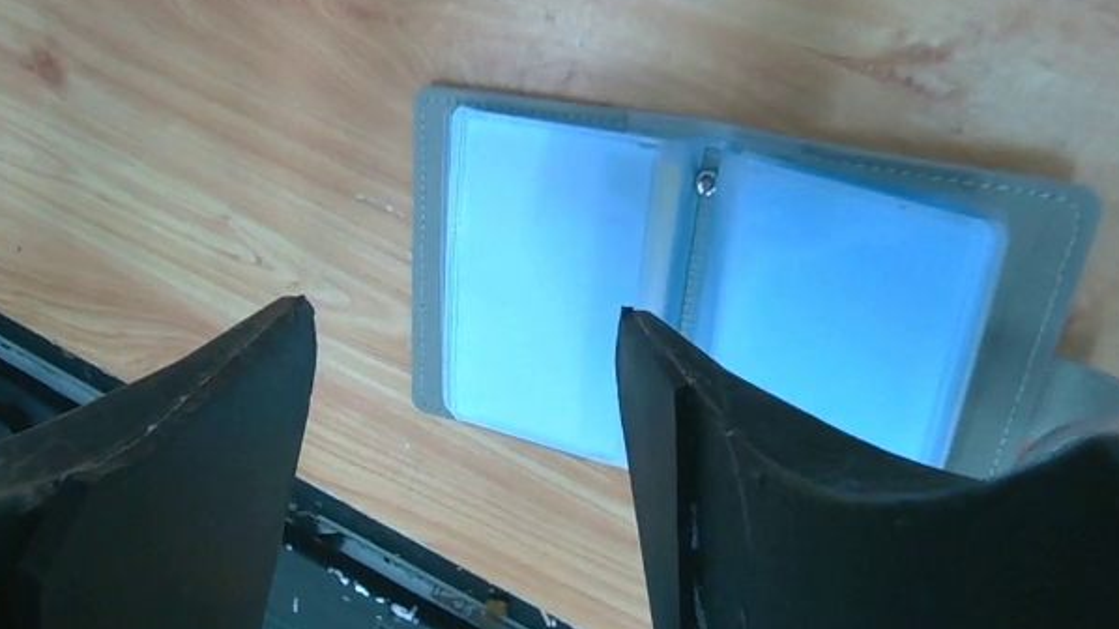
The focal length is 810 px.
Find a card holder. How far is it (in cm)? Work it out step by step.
Location: (592, 208)
Endpoints: (416, 259), (1054, 344)
Apparent size = sqrt((1054 - 416)^2 + (344 - 259)^2) = 644 px
Actual size ≈ 16.1 cm
Distance = focal length * actual size / apparent size = 810 * 16.1 / 644 = 20.3 cm
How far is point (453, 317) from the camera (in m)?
0.230
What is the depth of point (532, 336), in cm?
22.1
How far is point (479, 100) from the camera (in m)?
0.212
